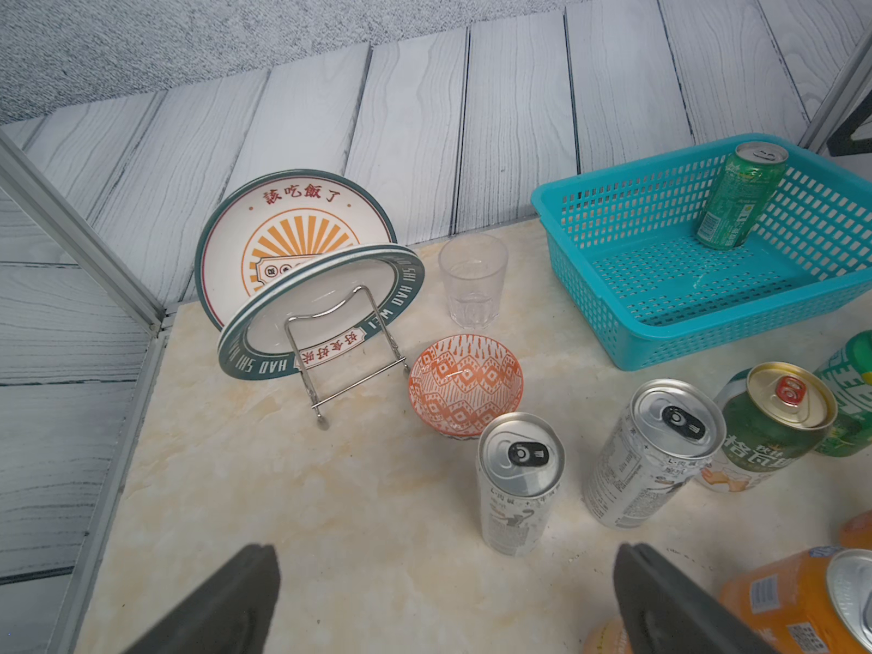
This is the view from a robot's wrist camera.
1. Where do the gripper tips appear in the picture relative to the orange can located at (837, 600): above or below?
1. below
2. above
2
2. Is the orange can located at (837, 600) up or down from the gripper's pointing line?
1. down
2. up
1
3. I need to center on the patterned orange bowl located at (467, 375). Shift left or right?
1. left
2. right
2
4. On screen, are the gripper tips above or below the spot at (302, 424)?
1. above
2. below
2
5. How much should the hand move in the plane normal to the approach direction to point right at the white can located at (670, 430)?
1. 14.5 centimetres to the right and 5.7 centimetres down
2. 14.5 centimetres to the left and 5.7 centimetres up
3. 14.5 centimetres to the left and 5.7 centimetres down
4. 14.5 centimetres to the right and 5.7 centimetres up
1
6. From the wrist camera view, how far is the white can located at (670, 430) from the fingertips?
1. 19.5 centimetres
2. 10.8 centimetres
1
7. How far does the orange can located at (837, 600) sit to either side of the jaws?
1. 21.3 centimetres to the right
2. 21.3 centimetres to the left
1
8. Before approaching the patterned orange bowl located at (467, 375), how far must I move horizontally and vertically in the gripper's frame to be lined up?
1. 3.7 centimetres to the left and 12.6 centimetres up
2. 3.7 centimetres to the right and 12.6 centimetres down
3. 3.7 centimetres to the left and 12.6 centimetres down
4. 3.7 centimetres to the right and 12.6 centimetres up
2
